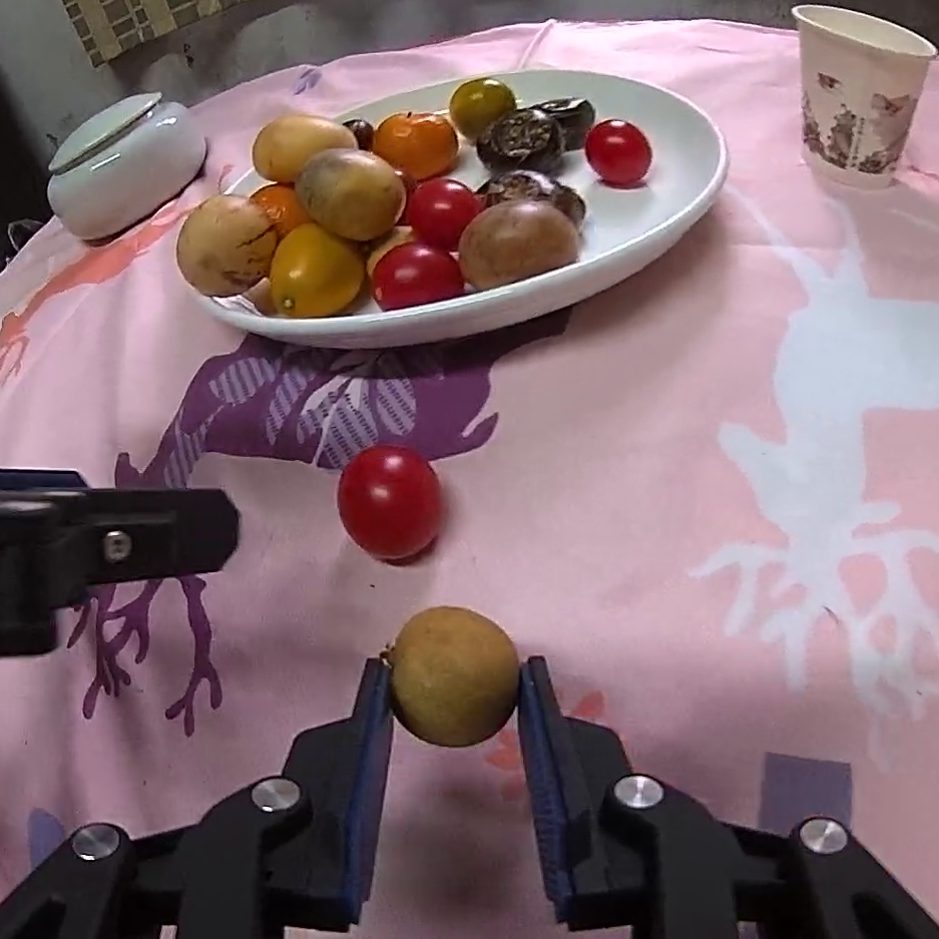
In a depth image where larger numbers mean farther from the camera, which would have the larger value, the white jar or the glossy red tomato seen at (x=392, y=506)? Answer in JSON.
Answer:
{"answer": "the white jar"}
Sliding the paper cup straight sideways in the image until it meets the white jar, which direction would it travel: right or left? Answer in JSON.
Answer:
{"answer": "left"}
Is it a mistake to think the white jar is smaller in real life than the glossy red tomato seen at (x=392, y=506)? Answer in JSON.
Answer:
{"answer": "yes"}
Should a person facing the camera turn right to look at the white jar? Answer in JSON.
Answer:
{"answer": "yes"}
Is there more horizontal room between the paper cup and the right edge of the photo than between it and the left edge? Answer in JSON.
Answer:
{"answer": "no"}
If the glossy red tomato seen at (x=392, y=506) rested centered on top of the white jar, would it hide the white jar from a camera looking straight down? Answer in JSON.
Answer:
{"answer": "no"}
